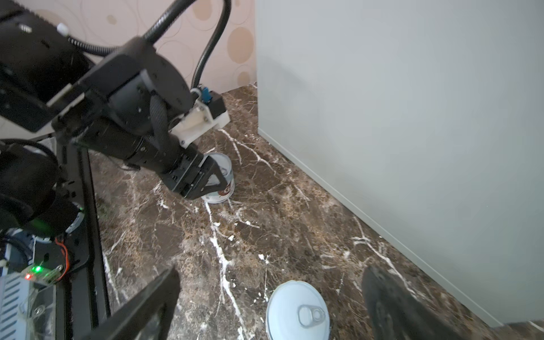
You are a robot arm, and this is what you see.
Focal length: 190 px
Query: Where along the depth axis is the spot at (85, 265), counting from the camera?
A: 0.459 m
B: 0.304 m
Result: B: 0.304 m
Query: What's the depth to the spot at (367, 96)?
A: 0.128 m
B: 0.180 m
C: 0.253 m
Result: C: 0.253 m
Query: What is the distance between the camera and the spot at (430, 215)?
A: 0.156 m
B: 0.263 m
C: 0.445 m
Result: B: 0.263 m
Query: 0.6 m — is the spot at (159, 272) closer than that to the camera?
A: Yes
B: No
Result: A: Yes
